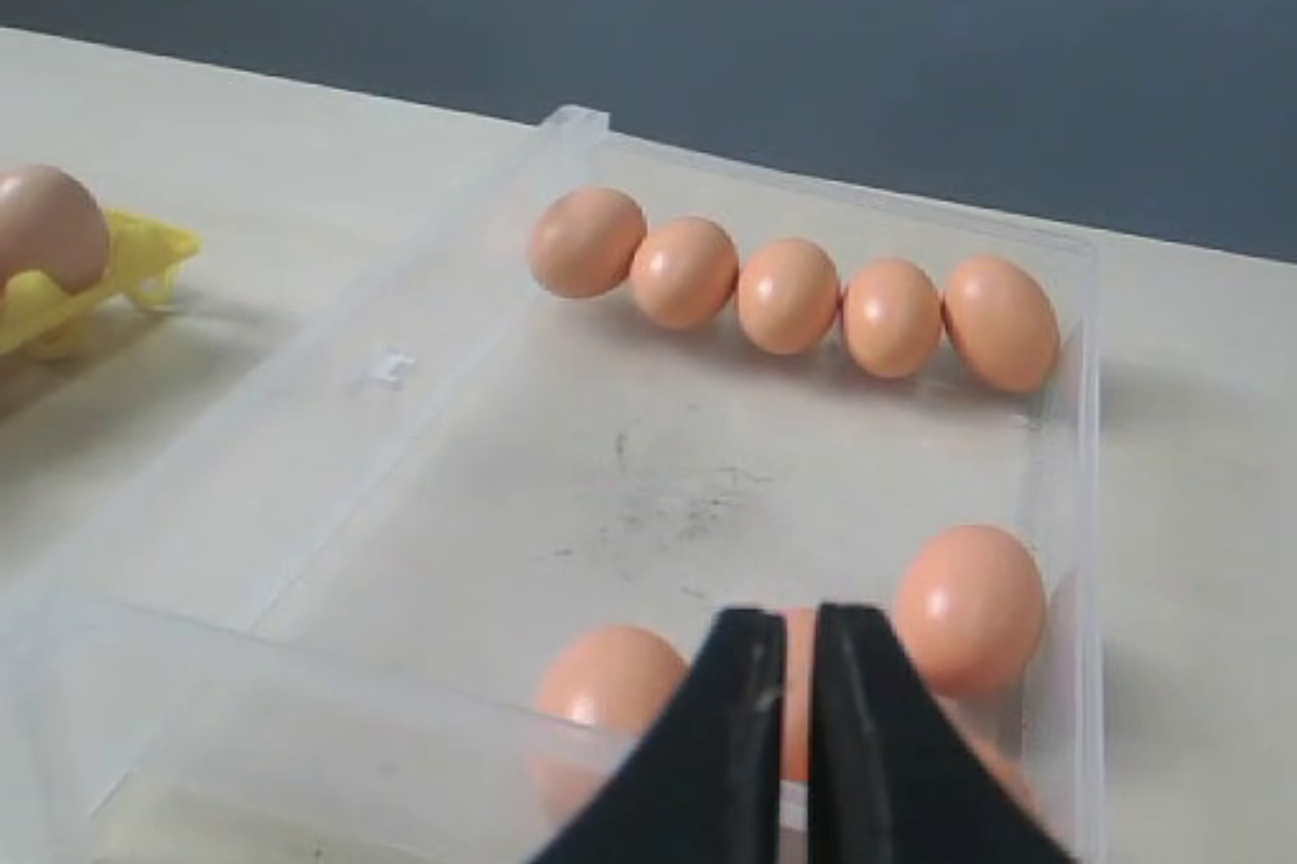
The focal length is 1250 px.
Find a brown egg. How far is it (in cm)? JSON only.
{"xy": [1000, 312], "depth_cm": 48.2}
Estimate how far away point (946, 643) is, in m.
0.331
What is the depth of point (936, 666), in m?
0.331
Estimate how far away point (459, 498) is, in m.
0.422
